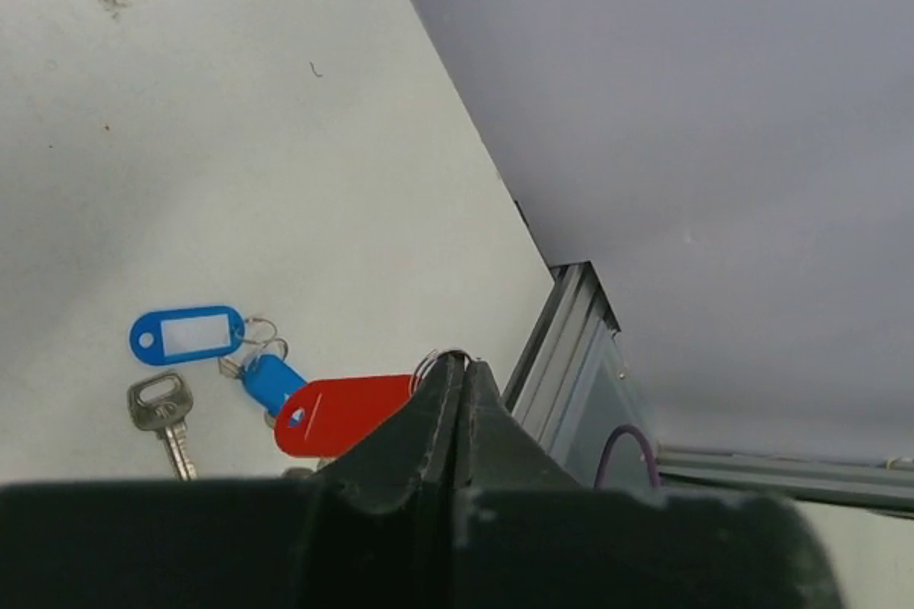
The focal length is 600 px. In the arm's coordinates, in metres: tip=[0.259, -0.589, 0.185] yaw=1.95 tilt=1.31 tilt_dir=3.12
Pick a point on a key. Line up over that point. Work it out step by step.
Key: pixel (160, 401)
Going straight down, the gripper lands at: (145, 386)
Offset right in the picture ≈ 0.007 m
Offset up in the picture ≈ -0.005 m
Picture right, in the arm's axes = (cos(yaw), sin(yaw)) = (cos(1.95), sin(1.95)) = (-0.370, 0.929)
Picture up, in the arm's axes = (-sin(yaw), cos(yaw)) = (-0.929, -0.370)
Move = offset right × picture right + offset up × picture up = 0.007 × (-0.370, 0.929) + (-0.005) × (-0.929, -0.370) = (0.002, 0.008) m
Goal = tip + move = (0.259, -0.589) + (0.002, 0.008) = (0.261, -0.581) m
Length of the move = √(0.002² + 0.008²) = 0.008 m
Already lined up (within 0.02 m)? 0.008 < 0.02, so yes
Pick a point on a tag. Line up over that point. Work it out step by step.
Tag: pixel (198, 332)
Going straight down, the gripper lands at: (145, 386)
Offset right in the picture ≈ 0.019 m
Offset up in the picture ≈ 0.025 m
Picture right, in the arm's axes = (cos(yaw), sin(yaw)) = (cos(1.95), sin(1.95)) = (-0.370, 0.929)
Picture up, in the arm's axes = (-sin(yaw), cos(yaw)) = (-0.929, -0.370)
Move = offset right × picture right + offset up × picture up = 0.019 × (-0.370, 0.929) + 0.025 × (-0.929, -0.370) = (-0.030, 0.008) m
Goal = tip + move = (0.259, -0.589) + (-0.030, 0.008) = (0.229, -0.581) m
Length of the move = √((-0.030)² + 0.008²) = 0.031 m
Already lined up (within 0.02 m)? 0.031 ≥ 0.02, so no
